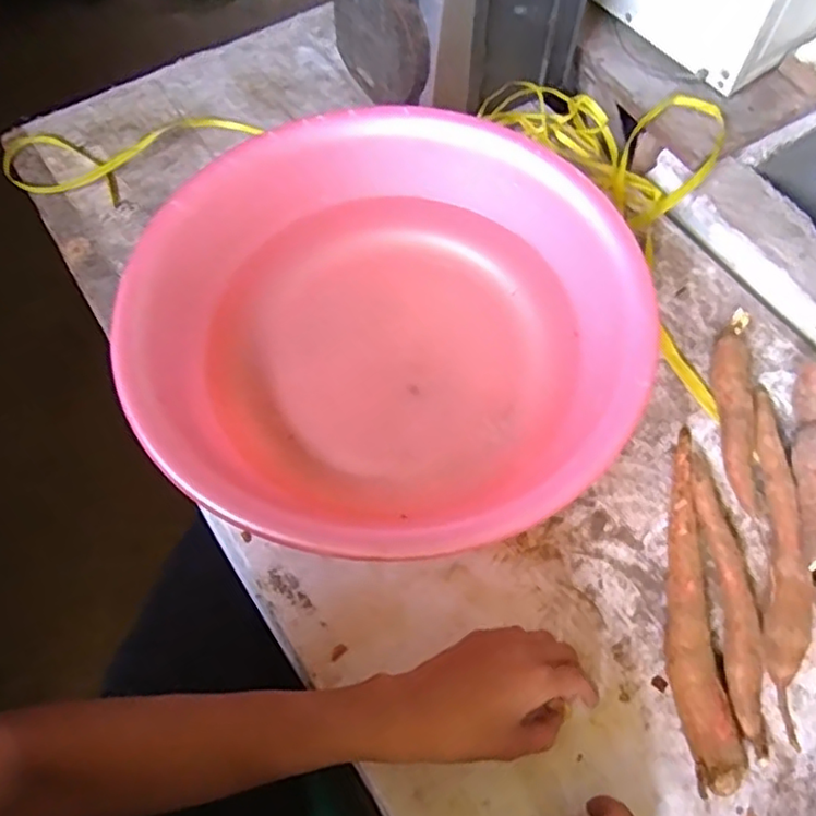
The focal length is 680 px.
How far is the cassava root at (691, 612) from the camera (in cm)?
53.6
